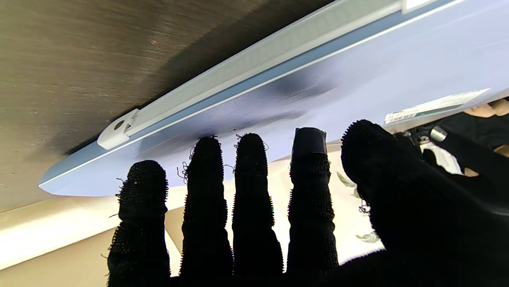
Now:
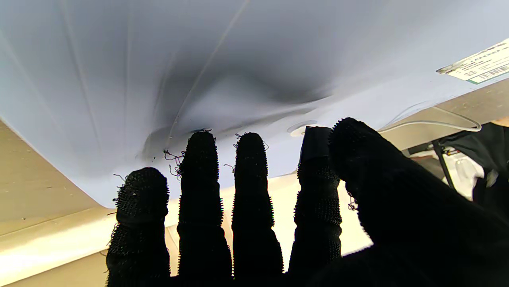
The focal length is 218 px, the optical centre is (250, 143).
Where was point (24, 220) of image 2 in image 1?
out of view
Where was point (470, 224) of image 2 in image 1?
on the gripper
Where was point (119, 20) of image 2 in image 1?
out of view
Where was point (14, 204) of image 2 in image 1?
out of view
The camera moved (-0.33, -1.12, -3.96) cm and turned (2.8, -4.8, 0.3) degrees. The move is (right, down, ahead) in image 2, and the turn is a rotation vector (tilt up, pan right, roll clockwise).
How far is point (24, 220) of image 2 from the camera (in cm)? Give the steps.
Match in image 1: out of view, so can't triangulate
Depth by eye ≈ 32.6 cm
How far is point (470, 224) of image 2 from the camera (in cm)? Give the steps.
Match in image 1: it moves with the camera, so can't triangulate
Depth by eye ≈ 4.7 cm
